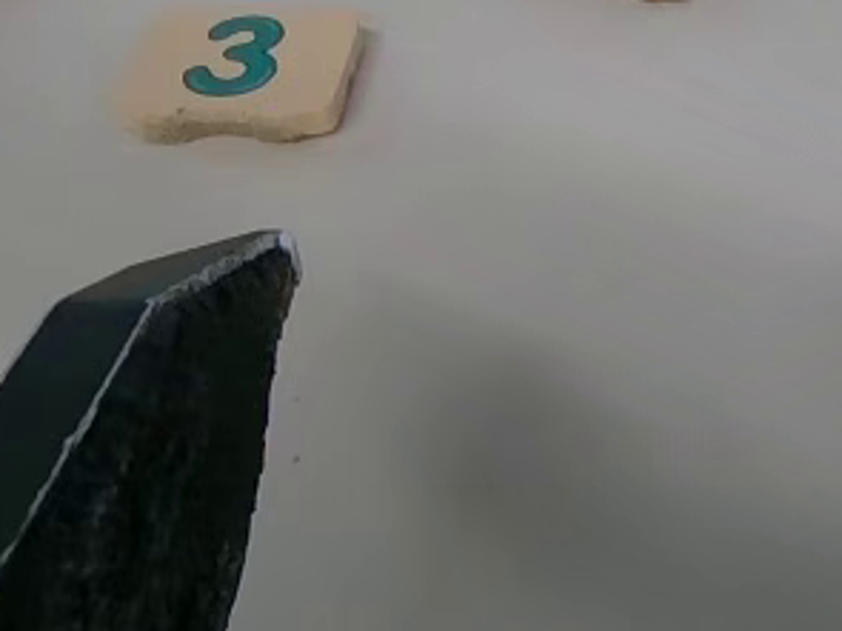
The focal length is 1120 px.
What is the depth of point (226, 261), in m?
0.09
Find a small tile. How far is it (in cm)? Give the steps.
Pixel: (221, 72)
Opposite edges: (129, 75), (352, 75)
Size in the image = 352 - 129 = 223 px
True size: about 3.6 cm
Depth = focal length * true size / size in the image = 1120 * 3.6 / 223 = 18.1 cm
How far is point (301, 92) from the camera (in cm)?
17.3
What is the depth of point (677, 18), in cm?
19.1
